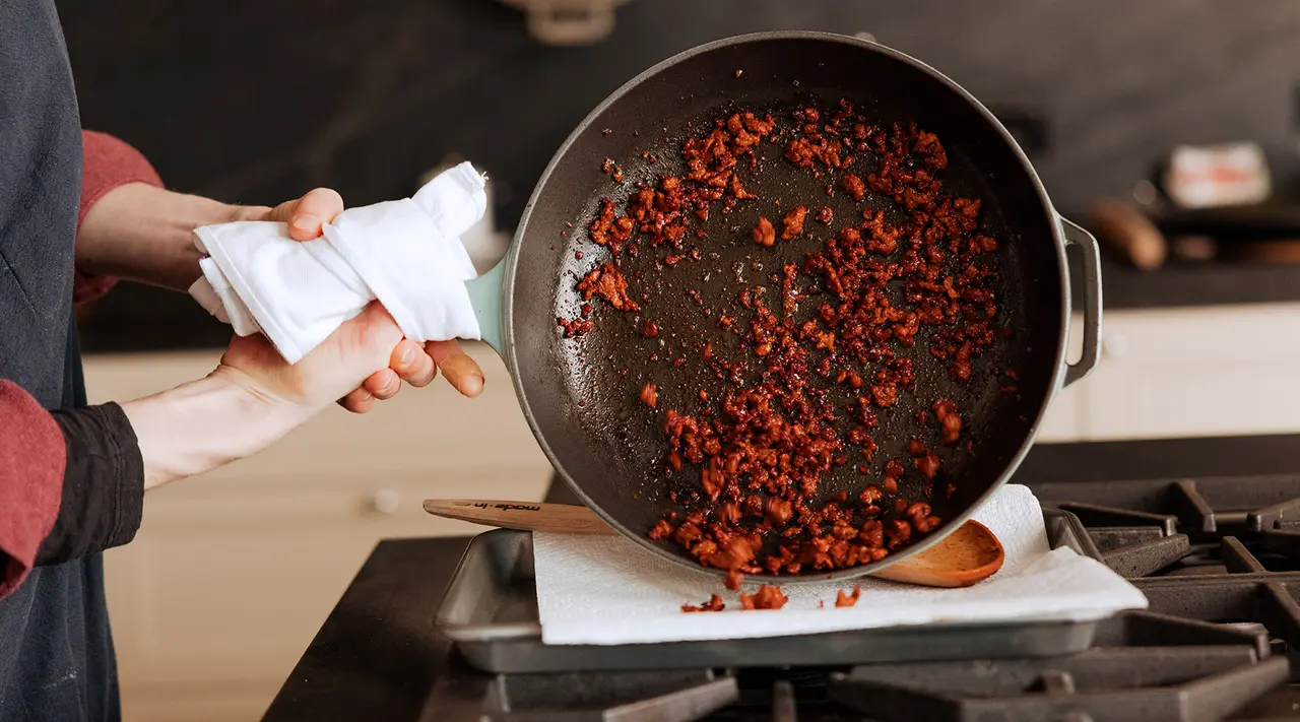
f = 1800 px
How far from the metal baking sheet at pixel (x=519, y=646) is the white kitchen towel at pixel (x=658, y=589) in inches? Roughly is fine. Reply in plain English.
The estimated distance from the metal baking sheet at pixel (x=519, y=646) to the white kitchen towel at pixel (x=658, y=589) is 4 inches.
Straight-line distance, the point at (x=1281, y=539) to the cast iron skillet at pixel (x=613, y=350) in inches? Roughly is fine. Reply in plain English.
The real-world distance between the point at (x=1281, y=539) and the cast iron skillet at pixel (x=613, y=350) is approximately 15 inches.
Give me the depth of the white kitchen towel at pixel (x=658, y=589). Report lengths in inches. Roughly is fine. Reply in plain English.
As far as I can tell, the white kitchen towel at pixel (x=658, y=589) is 38 inches from the camera.
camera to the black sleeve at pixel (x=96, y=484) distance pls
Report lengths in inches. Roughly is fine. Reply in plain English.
Relative to the camera, the black sleeve at pixel (x=96, y=484) sits at a depth of 35 inches.
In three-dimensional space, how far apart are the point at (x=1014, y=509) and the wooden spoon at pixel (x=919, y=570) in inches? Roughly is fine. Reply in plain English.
A straight line from the point at (x=1014, y=509) to the wooden spoon at pixel (x=919, y=570) would be 4 inches long.
